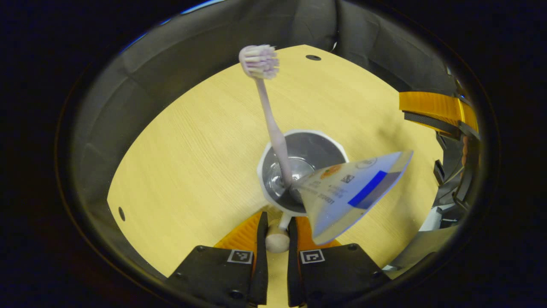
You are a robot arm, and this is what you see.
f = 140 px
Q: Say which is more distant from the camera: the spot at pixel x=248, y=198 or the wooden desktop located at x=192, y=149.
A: the wooden desktop located at x=192, y=149
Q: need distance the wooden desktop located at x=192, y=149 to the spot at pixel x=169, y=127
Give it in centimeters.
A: about 13.1 cm
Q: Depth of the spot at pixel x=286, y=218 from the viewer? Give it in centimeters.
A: about 11.3 cm
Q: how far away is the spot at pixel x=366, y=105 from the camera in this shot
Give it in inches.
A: about 10.9 in
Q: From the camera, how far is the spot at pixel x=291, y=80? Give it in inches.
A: about 11.9 in
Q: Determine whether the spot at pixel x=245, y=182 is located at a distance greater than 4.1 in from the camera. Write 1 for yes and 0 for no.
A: 1
